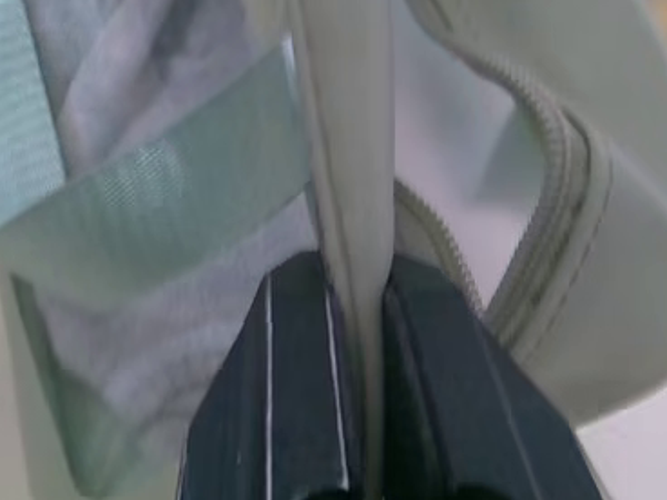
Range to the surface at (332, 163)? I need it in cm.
It's about 8.1 cm away.
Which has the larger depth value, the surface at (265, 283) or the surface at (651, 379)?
It's the surface at (651, 379).
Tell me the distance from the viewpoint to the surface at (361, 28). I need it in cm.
Roughly 8.5 cm.
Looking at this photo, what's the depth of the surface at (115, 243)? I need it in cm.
Estimated at 11.1 cm.
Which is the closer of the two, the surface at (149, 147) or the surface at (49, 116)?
Looks like the surface at (149, 147).
